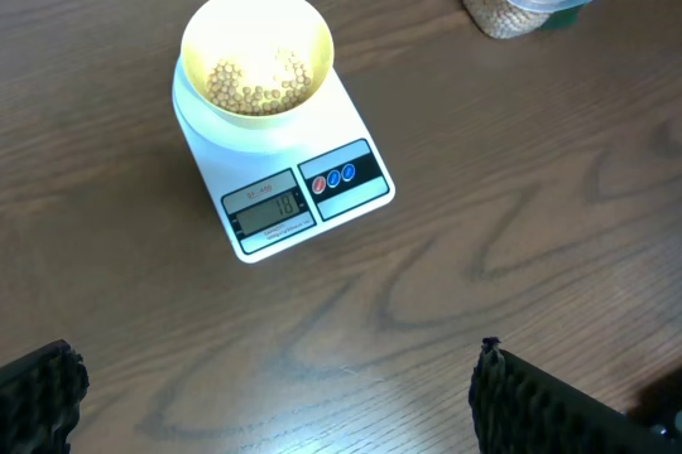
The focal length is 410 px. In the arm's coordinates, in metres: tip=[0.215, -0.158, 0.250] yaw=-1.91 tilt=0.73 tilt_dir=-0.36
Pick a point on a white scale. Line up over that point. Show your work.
White scale: at (297, 178)
Going straight down, the gripper lands at: (272, 351)
Gap right in the picture ≈ 0.019 m
Gap up in the picture ≈ 0.145 m
Picture right, in the arm's axes = (cos(yaw), sin(yaw)) = (cos(-1.91), sin(-1.91)) = (-0.333, -0.943)
Picture up, in the arm's axes = (-sin(yaw), cos(yaw)) = (0.943, -0.333)
Move = gap right × picture right + gap up × picture up = 0.019 × (-0.333, -0.943) + 0.145 × (0.943, -0.333) = (0.130, -0.066) m
New position = tip + move = (0.215, -0.158) + (0.130, -0.066) = (0.345, -0.224) m
Distance to move = √(0.130² + (-0.066)²) = 0.146 m
Lined up before moving (within 0.02 m)? 0.146 ≥ 0.02, so no
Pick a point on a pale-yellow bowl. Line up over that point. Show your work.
Pale-yellow bowl: at (238, 30)
Going straight down, the gripper lands at: (272, 351)
Gap right in the picture ≈ -0.036 m
Gap up in the picture ≈ 0.263 m
Picture right, in the arm's axes = (cos(yaw), sin(yaw)) = (cos(-1.91), sin(-1.91)) = (-0.333, -0.943)
Picture up, in the arm's axes = (-sin(yaw), cos(yaw)) = (0.943, -0.333)
Move = gap right × picture right + gap up × picture up = -0.036 × (-0.333, -0.943) + 0.263 × (0.943, -0.333) = (0.260, -0.054) m
New position = tip + move = (0.215, -0.158) + (0.260, -0.054) = (0.475, -0.212) m
Distance to move = √(0.260² + (-0.054)²) = 0.266 m
Lined up before moving (within 0.02 m)? 0.266 ≥ 0.02, so no
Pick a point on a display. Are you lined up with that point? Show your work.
Display: at (277, 208)
Going straight down, the gripper lands at: (272, 351)
Gap right in the picture ≈ 0.002 m
Gap up in the picture ≈ 0.118 m
Picture right, in the arm's axes = (cos(yaw), sin(yaw)) = (cos(-1.91), sin(-1.91)) = (-0.333, -0.943)
Picture up, in the arm's axes = (-sin(yaw), cos(yaw)) = (0.943, -0.333)
Move = gap right × picture right + gap up × picture up = 0.002 × (-0.333, -0.943) + 0.118 × (0.943, -0.333) = (0.111, -0.041) m
New position = tip + move = (0.215, -0.158) + (0.111, -0.041) = (0.326, -0.199) m
Distance to move = √(0.111² + (-0.041)²) = 0.118 m
Lined up (within 0.02 m)? 0.118 ≥ 0.02, so no
